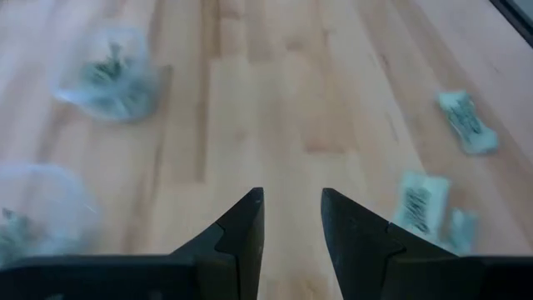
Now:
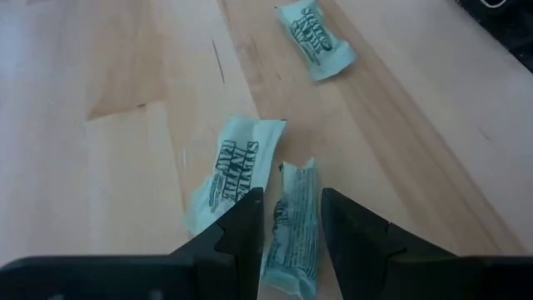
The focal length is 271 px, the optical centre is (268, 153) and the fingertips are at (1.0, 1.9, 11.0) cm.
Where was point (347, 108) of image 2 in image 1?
[492, 178]
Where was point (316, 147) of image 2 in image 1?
[469, 201]
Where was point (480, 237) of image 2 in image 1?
out of view
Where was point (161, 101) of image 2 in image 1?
[354, 151]
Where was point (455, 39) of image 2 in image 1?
out of view
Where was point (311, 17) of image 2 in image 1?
[466, 108]
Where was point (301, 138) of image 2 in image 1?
[456, 193]
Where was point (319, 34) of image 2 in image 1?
[471, 121]
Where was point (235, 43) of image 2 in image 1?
[404, 116]
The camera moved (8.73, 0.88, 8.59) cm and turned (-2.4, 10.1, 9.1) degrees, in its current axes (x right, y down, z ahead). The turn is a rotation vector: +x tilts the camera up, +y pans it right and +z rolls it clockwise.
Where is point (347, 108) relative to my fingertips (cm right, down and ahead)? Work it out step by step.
In image 1: (492, 178)
Lens distortion: small
With the camera's turn undone = (492, 178) rotated by (2.4, -10.1, -9.1) degrees = (421, 136)
Disparity in x = 421 − 347 = 74 px
Pixels from centre = 421 − 268 = 153 px
Depth = (focal length × move right − pixels from centre × move ahead) ÷ disparity = (271 × 8.73 − 153 × 8.59) ÷ 74 = (2365.83 − 1314.27) ÷ 74 = 1051.56 ÷ 74 = 14.2 cm
Right of the camera = (x − centre x) × depth ÷ focal length = (347 − 268) × 14.2 ÷ 271 = 4.1 cm
Down from the camera = (y − centre y) × depth ÷ focal length = (108 − 153) × 14.2 ÷ 271 = -2.4 cm
From the fingertips = (right, down, depth) − fingertips = (4.1, -2.4, 14.2) − (1.0, 1.9, 11.0) = (3.1, -4.3, 3.2) cm
Is that point where the fingertips would close? no
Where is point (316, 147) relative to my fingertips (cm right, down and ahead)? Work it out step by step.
In image 1: (469, 201)
Lens distortion: small
With the camera's turn undone = (469, 201) rotated by (2.4, -10.1, -9.1) degrees = (406, 160)
Disparity in x = 406 − 316 = 90 px
Pixels from centre = 406 − 268 = 138 px
Depth = (focal length × move right − pixels from centre × move ahead) ÷ disparity = (271 × 8.73 − 138 × 8.59) ÷ 90 = (2365.83 − 1185.42) ÷ 90 = 1180.41 ÷ 90 = 13.1 cm
Right of the camera = (x − centre x) × depth ÷ focal length = (316 − 268) × 13.1 ÷ 271 = 2.3 cm
Down from the camera = (y − centre y) × depth ÷ focal length = (147 − 153) × 13.1 ÷ 271 = -0.3 cm
From the fingertips = (right, down, depth) − fingertips = (2.3, -0.3, 13.1) − (1.0, 1.9, 11.0) = (1.3, -2.2, 2.1) cm
Is that point where the fingertips would close? no
